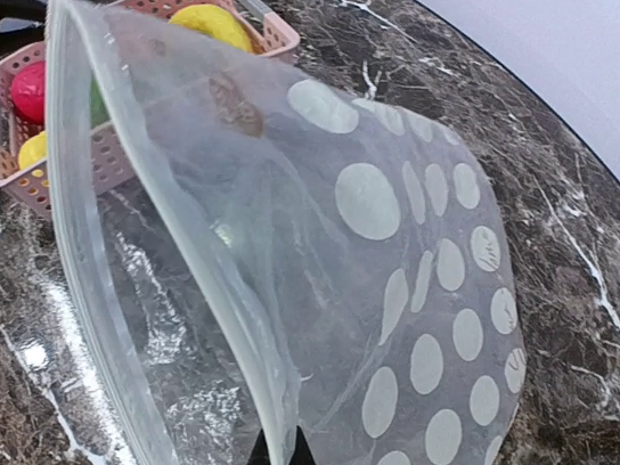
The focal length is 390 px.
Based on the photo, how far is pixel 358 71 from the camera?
1.364ft

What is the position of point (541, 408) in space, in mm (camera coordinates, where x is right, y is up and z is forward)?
(192, -140, 258)

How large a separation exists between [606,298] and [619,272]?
38 mm

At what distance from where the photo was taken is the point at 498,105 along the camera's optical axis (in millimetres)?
404

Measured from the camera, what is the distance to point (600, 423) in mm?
250

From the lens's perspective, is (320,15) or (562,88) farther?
(320,15)

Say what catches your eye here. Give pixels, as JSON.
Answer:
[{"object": "clear polka-dot zip-top bag", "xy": [382, 254]}]

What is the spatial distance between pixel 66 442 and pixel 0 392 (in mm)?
83

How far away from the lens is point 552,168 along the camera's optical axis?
0.367 m

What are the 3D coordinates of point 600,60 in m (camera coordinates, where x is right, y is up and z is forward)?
(0.339, 0.198, 0.338)

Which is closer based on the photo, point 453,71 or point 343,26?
point 453,71

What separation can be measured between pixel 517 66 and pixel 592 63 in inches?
4.47

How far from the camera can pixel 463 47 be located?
0.452 meters

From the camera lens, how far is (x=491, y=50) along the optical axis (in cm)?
47.0

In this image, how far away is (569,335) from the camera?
286 millimetres

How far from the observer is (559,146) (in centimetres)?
38.2

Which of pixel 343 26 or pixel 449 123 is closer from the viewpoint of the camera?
pixel 449 123

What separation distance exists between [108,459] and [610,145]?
0.611 meters
